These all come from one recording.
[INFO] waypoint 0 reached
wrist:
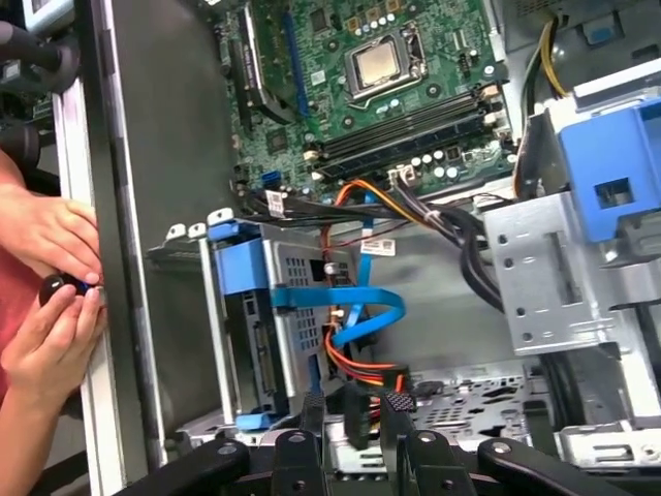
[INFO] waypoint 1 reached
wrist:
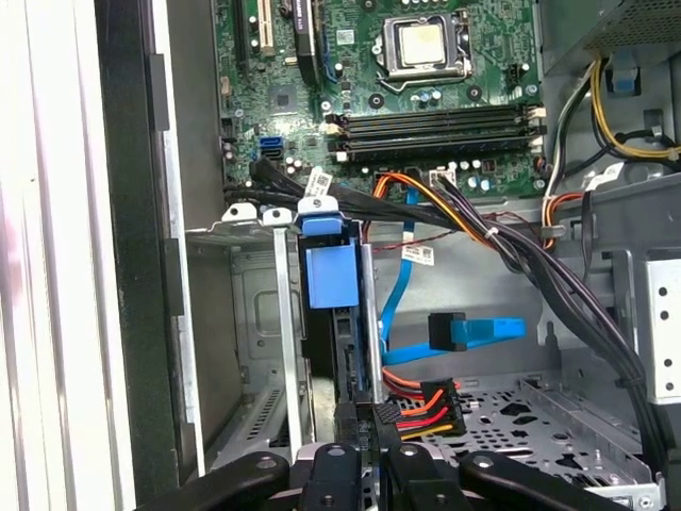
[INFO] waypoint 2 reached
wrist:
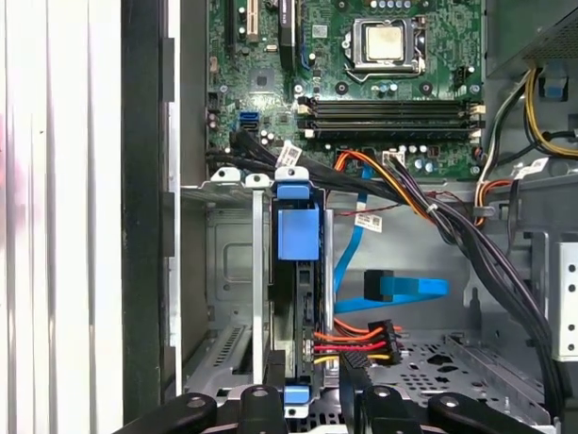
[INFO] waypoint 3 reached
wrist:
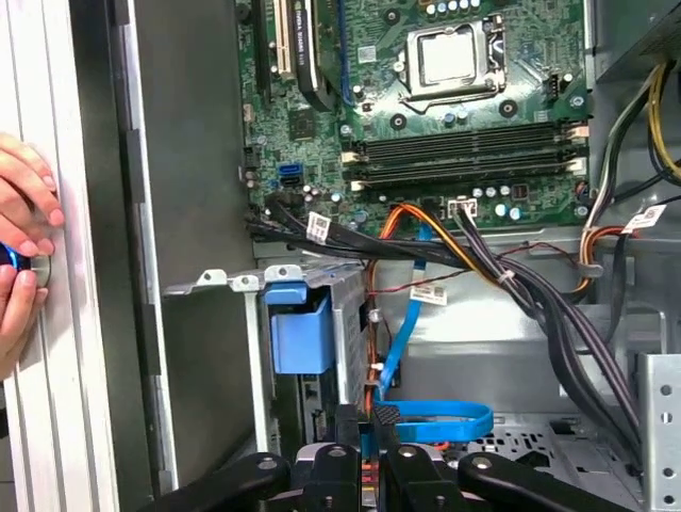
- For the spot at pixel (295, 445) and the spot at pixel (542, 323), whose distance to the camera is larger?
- the spot at pixel (542, 323)
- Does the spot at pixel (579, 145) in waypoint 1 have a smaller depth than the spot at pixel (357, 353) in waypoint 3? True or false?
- false
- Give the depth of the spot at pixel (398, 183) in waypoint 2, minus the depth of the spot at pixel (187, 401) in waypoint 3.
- 4.7 centimeters
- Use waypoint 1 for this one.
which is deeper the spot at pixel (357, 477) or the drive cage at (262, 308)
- the drive cage at (262, 308)
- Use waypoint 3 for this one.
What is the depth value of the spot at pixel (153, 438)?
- 18.8 centimeters
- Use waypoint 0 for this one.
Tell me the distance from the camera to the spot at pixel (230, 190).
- 38.3 centimeters
